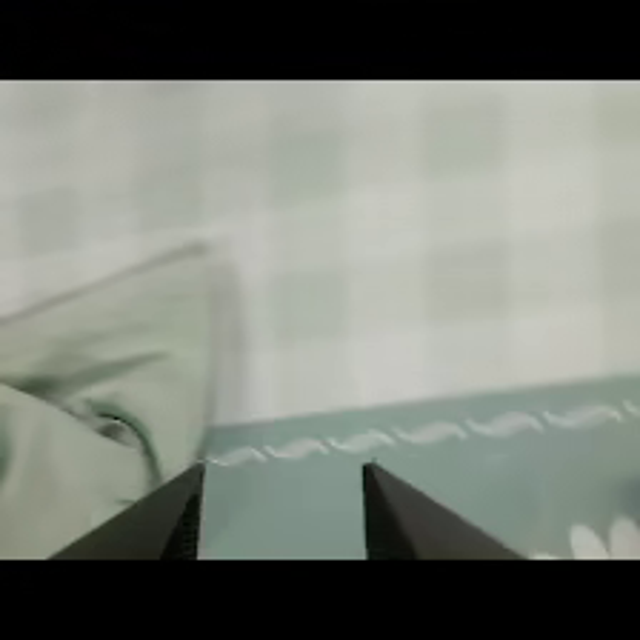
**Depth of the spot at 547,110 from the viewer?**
328 millimeters.

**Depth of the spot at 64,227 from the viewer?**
409 millimeters.

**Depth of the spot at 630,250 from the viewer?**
315 millimeters.

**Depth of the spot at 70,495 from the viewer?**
399 millimeters.

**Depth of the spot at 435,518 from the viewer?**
152 millimeters.

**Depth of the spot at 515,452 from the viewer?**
327 millimeters.

